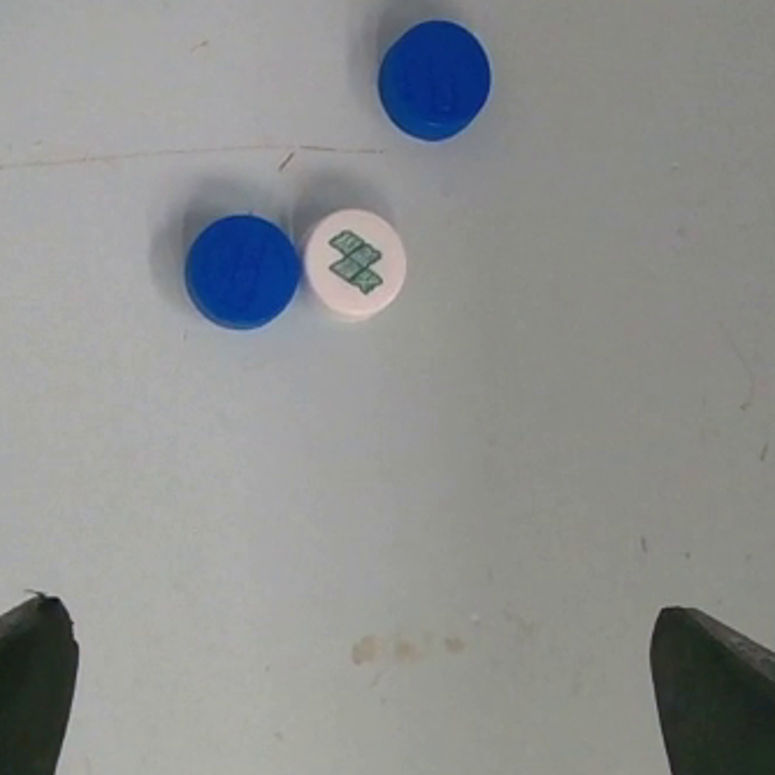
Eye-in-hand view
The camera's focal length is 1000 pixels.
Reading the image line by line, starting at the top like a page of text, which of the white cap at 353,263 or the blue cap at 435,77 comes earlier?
The blue cap.
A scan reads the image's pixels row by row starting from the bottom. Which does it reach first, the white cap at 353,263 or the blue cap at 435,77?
The white cap.
